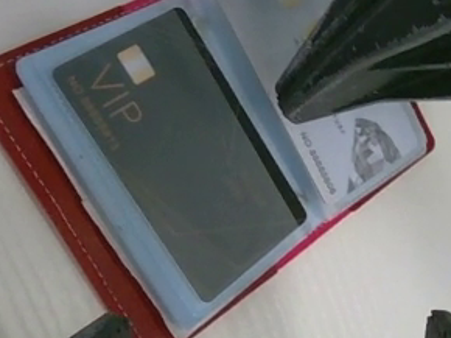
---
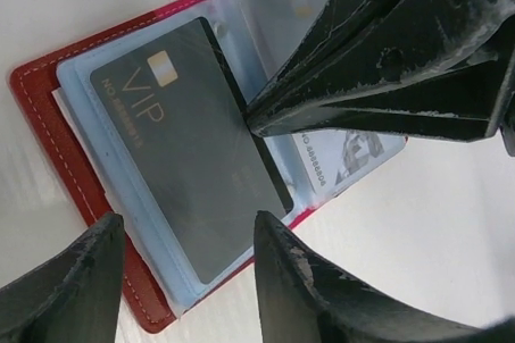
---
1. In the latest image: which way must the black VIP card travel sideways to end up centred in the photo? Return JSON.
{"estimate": "right"}
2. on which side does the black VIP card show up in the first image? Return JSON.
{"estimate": "left"}
